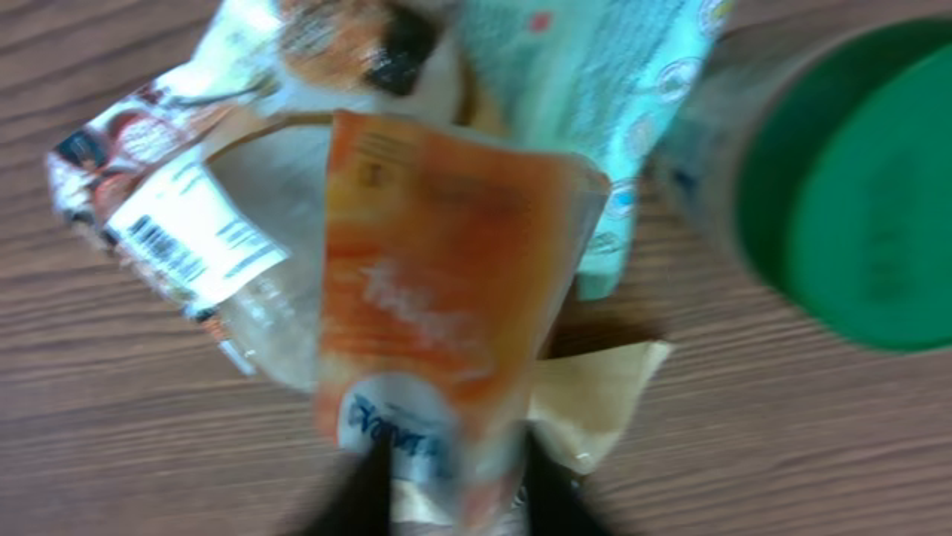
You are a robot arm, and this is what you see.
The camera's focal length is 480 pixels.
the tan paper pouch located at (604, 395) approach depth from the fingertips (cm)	9.7
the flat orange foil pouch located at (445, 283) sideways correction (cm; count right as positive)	-0.4
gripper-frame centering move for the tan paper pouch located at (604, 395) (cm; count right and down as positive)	(5.8, 6.8)
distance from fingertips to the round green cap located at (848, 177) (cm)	8.7
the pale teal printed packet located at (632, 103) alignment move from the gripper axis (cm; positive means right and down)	(4.3, -5.7)
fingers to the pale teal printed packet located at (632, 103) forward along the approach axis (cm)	6.5
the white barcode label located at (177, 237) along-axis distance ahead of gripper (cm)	6.6
